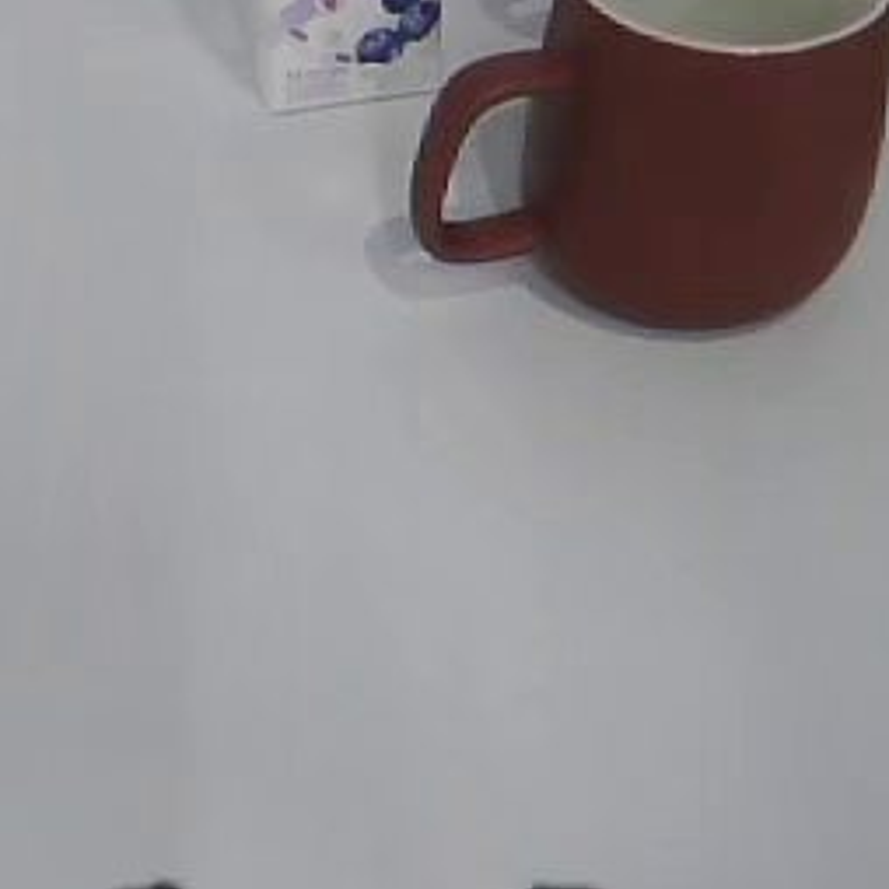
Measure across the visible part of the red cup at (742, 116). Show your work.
Actual size: about 8.7 cm
Edges: (534, 50), (877, 160)
Size in the image = sqrt((877 - 534)^2 + (160 - 50)^2) = 360 px
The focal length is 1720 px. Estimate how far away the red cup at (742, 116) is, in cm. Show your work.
Distance = focal length * actual size / size in the image = 1720 * 8.7 / 360 = 41.6 cm
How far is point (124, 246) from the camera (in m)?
0.474
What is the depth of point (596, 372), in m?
0.435
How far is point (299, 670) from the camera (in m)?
0.372
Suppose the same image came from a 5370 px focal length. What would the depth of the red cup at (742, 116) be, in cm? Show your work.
Distance = focal length * actual size / size in the image = 5370 * 8.7 / 360 = 129.8 cm
